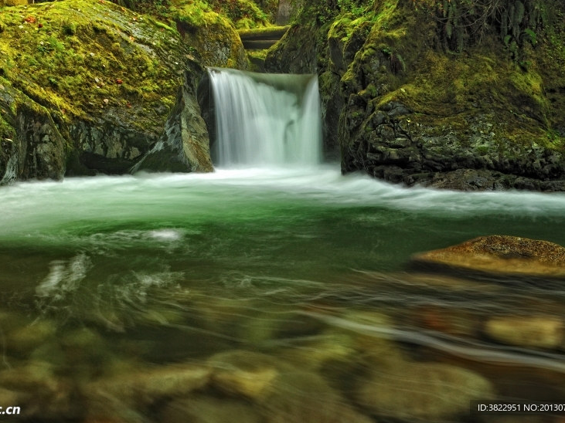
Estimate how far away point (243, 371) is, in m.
2.225
